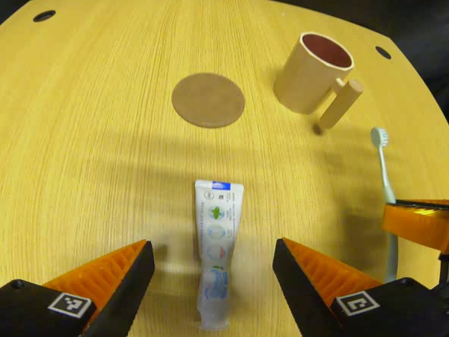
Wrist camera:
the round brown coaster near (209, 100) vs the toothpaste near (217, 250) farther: round brown coaster
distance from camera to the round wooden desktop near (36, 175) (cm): 21
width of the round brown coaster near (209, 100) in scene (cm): 9
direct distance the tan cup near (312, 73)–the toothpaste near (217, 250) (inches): 9
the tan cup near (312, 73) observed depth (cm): 25
